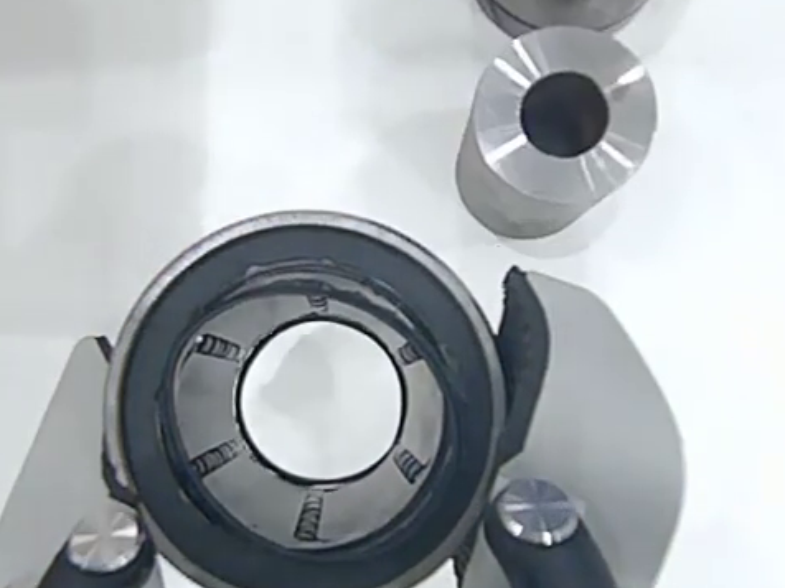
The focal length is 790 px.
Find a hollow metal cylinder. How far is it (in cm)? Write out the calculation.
Pixel: (566, 111)
Edge pixels: (470, 113), (644, 159)
Size in pixels = √((644 − 470)² + (159 − 113)²) = 180 px
Actual size ≈ 3.7 cm
Distance = focal length × actual size ÷ size in pixels = 790 × 3.7 ÷ 180 = 16.2 cm
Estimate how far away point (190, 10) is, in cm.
22.1
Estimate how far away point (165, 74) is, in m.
0.222
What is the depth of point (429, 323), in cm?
9.8
